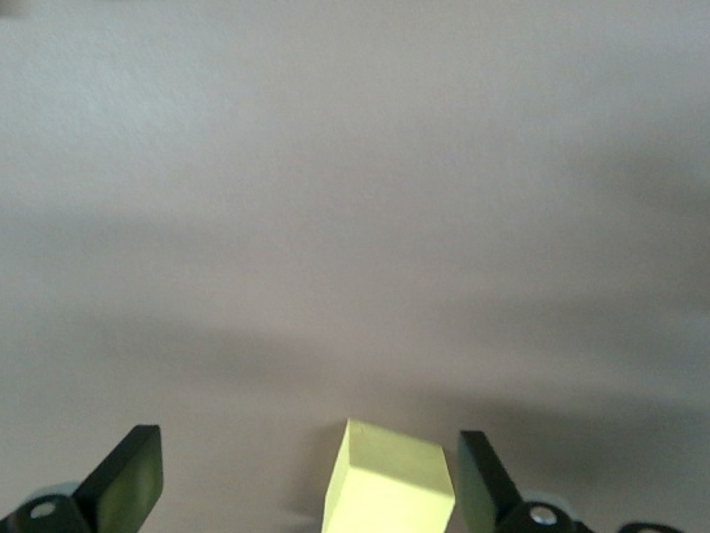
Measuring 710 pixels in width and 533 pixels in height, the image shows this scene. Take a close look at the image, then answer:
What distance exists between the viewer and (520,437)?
0.33 m

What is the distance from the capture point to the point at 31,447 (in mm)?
343

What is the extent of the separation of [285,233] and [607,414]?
0.770 ft

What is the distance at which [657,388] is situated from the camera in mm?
320

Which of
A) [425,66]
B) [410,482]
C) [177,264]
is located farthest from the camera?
[177,264]

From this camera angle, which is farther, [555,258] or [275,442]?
[275,442]

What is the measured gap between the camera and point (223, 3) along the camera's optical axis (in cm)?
29.8

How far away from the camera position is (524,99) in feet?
0.98

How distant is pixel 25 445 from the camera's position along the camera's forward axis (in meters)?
0.34

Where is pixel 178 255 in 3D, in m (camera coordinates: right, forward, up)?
(-0.113, 0.320, 0.007)

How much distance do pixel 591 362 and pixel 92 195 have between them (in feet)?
1.09

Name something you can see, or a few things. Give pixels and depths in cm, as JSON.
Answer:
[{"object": "yellow block", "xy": [386, 501], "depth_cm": 27.5}]

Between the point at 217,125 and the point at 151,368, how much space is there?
165 millimetres

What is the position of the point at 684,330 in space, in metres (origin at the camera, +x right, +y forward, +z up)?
(0.204, 0.314, -0.040)

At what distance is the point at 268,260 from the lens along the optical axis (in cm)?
31.8

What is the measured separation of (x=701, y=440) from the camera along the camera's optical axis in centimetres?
32.3

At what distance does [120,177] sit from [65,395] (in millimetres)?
154
